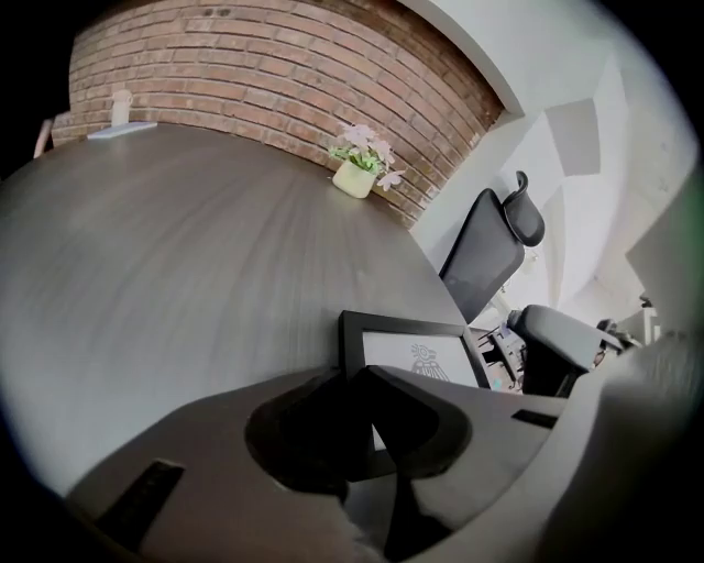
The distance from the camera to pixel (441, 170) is 58.1 cm.
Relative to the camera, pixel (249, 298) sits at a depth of 11.0 cm.
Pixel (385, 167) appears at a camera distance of 37.1 cm.
